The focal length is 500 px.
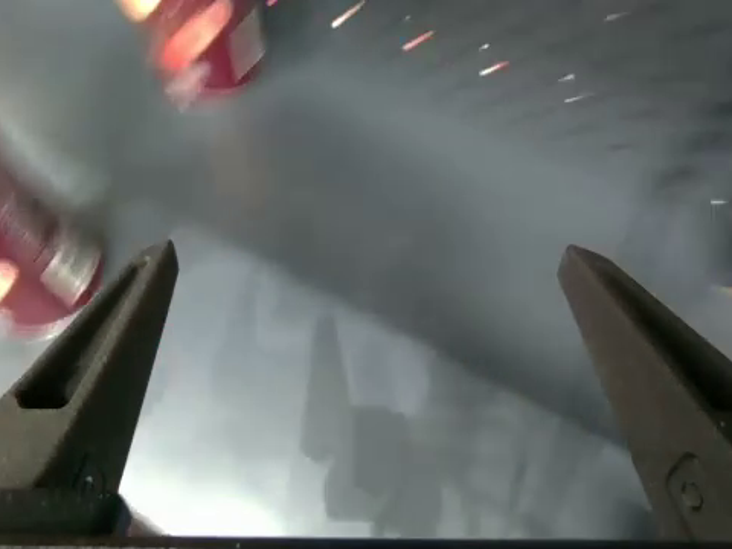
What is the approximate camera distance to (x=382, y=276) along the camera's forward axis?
11.09 inches

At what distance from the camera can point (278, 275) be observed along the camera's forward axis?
0.28m

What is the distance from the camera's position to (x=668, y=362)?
0.292ft

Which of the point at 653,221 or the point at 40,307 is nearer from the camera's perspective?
the point at 40,307

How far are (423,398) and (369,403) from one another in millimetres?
27

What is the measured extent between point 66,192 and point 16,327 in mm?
100

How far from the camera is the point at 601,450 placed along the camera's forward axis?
24.6cm

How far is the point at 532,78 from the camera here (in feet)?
1.11

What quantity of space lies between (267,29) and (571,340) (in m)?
0.30

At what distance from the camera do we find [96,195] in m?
0.30

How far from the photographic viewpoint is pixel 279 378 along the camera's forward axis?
0.839 feet

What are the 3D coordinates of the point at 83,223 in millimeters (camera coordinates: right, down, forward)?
(-173, -31, 294)

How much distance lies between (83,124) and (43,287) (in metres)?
0.15

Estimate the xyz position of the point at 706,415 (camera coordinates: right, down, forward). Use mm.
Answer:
(52, 21, 78)

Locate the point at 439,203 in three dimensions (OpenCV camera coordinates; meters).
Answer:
(0.044, -0.043, 0.302)

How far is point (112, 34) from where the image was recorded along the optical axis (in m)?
0.37

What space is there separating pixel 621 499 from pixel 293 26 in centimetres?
35.9

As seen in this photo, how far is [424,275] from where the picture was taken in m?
0.28

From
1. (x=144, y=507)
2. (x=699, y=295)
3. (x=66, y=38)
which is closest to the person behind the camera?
(x=144, y=507)

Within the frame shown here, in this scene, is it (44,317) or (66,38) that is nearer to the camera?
(44,317)

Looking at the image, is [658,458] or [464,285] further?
[464,285]

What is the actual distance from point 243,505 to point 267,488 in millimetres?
13

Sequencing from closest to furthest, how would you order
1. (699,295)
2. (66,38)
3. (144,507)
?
(144,507), (699,295), (66,38)
